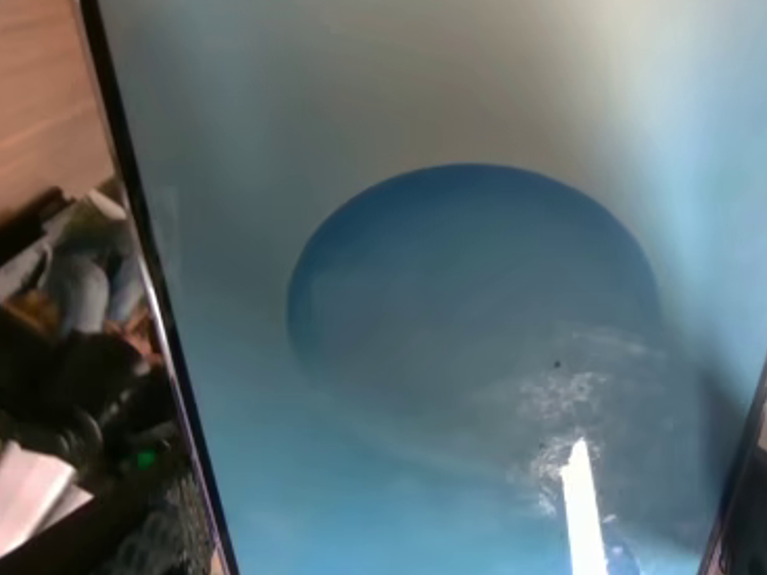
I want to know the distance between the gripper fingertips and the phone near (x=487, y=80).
about 5.8 centimeters
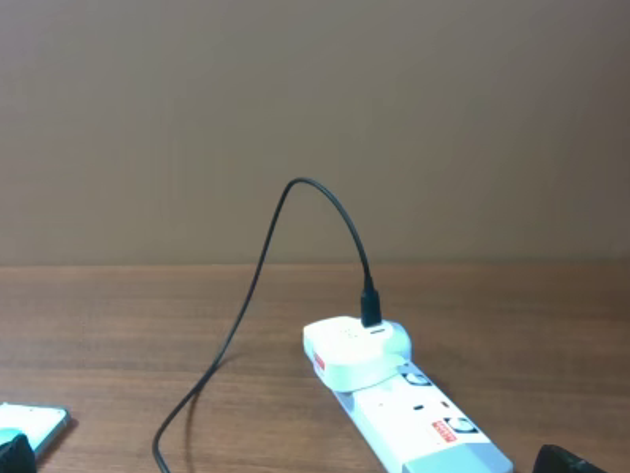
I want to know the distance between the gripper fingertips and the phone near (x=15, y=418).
about 37.3 centimeters
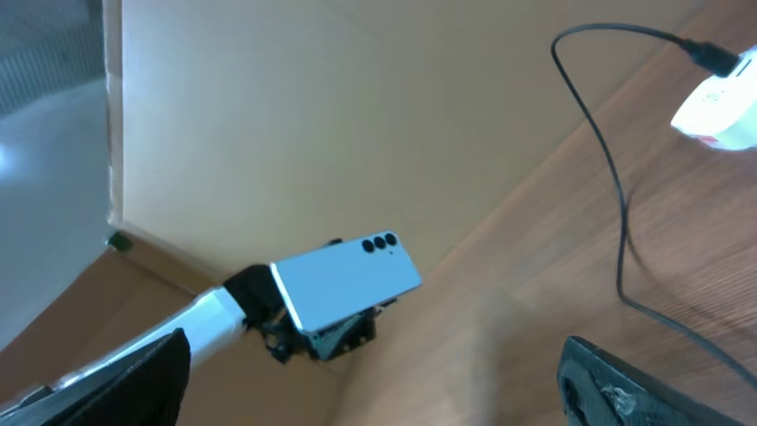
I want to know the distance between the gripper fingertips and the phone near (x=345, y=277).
about 26.4 centimeters
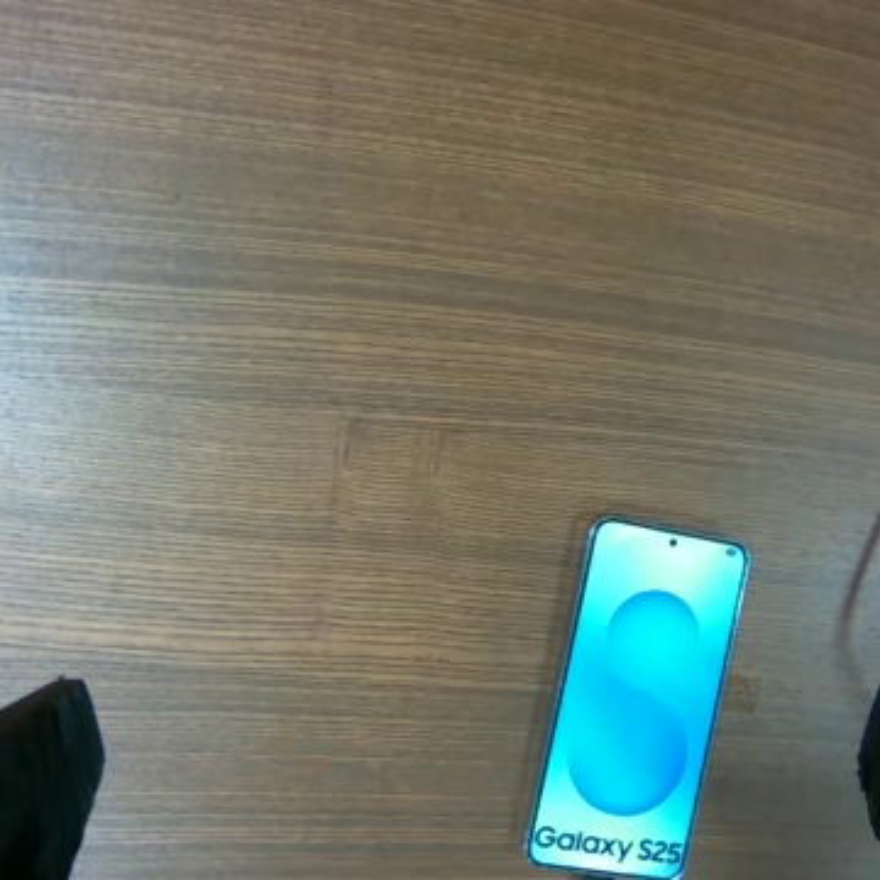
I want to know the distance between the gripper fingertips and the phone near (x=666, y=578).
about 24.5 centimeters
